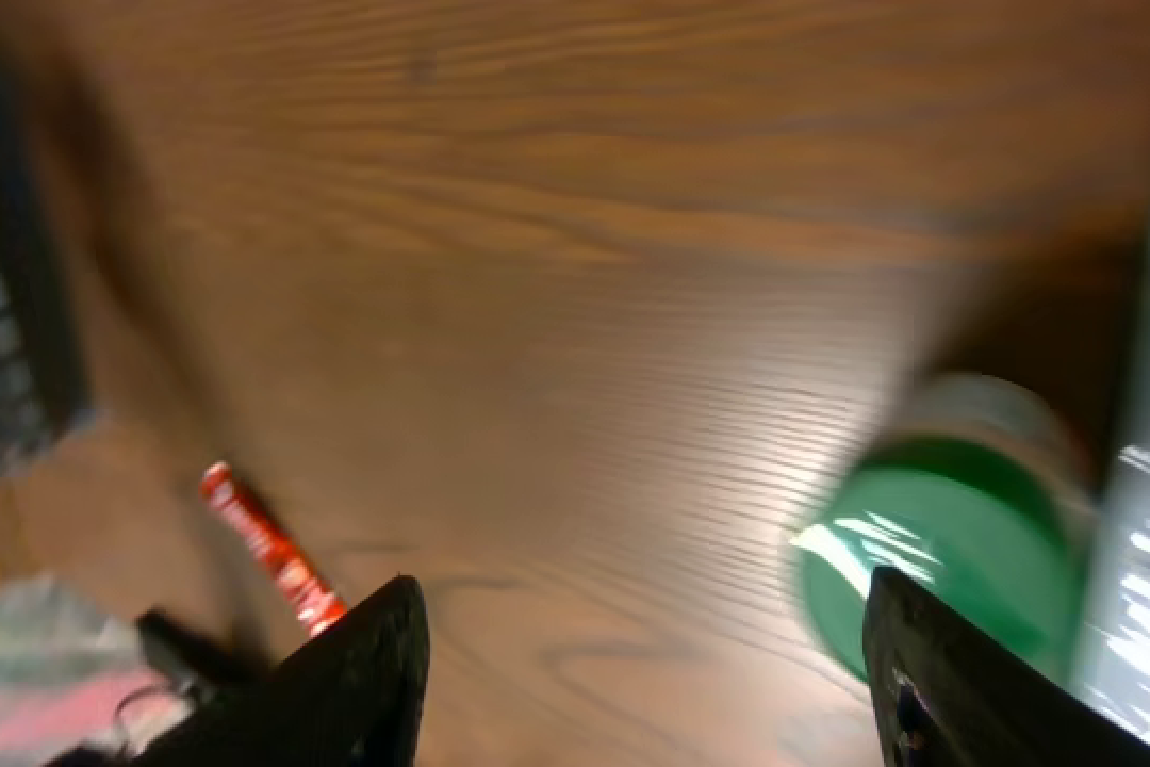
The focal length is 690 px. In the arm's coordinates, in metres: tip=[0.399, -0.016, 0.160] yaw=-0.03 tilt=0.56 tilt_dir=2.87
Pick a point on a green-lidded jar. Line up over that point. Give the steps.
Green-lidded jar: pixel (961, 508)
Spot straight below the gripper: (899, 355)
Gap right in the picture: about 0.032 m
Gap up in the picture: about -0.012 m
Picture right, in the arm's axes = (cos(yaw), sin(yaw)) = (cos(-0.03), sin(-0.03)) = (1.000, -0.030)
Picture up, in the arm's axes = (-sin(yaw), cos(yaw)) = (0.030, 1.000)
Move = gap right * picture right + gap up * picture up = 0.032 * (1.000, -0.030) + (-0.012) * (0.030, 1.000) = (0.032, -0.013) m
Target = tip + move = (0.399, -0.016) + (0.032, -0.013) = (0.431, -0.029) m
Distance to move = sqrt(0.032^2 + (-0.013)^2) = 0.035 m
Already lined up (within 0.02 m)? 0.035 >= 0.02, so no
